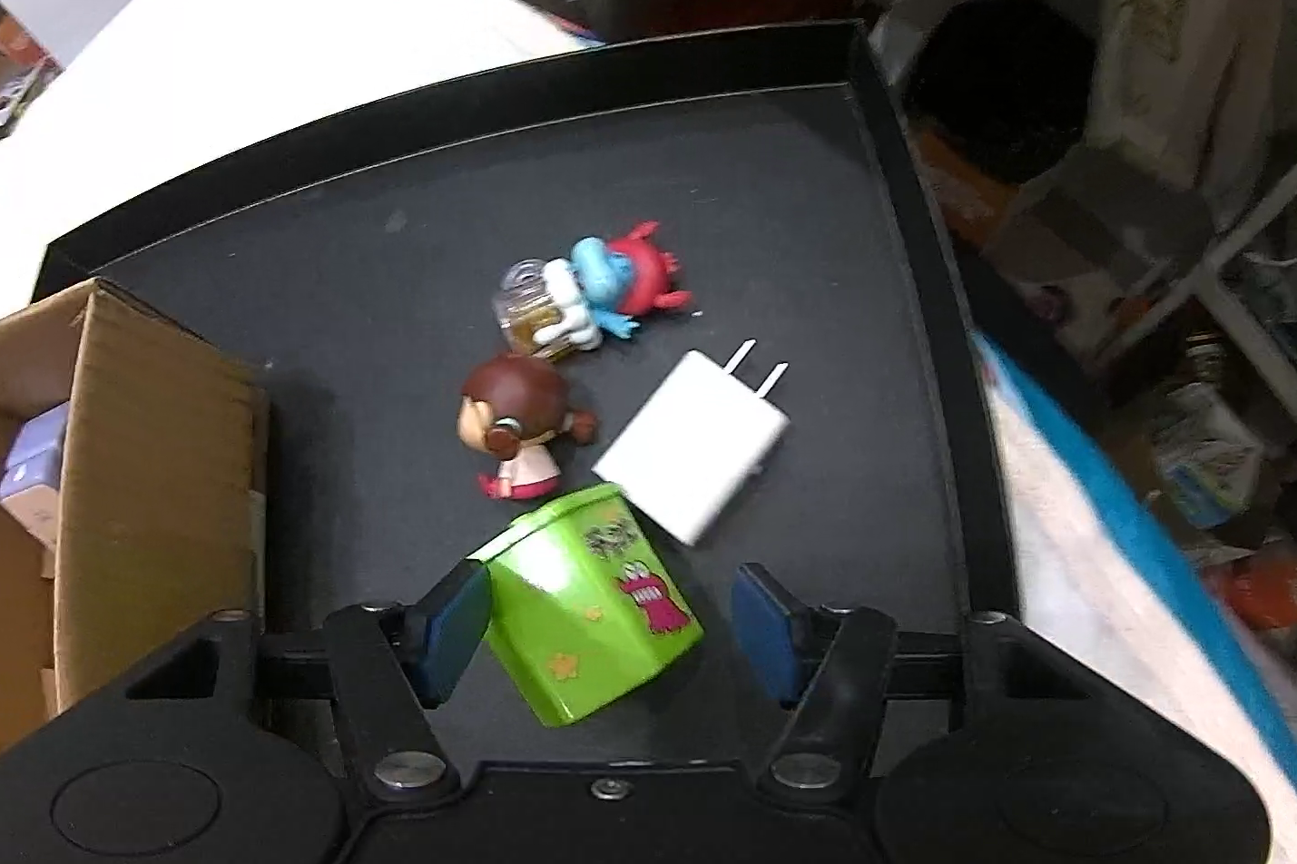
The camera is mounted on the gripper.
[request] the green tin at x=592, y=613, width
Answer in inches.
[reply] 2 in
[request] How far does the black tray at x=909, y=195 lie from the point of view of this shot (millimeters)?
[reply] 194 mm
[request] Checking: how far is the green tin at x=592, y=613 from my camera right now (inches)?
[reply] 6 in
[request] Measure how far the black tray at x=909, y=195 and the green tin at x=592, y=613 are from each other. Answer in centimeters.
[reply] 16 cm
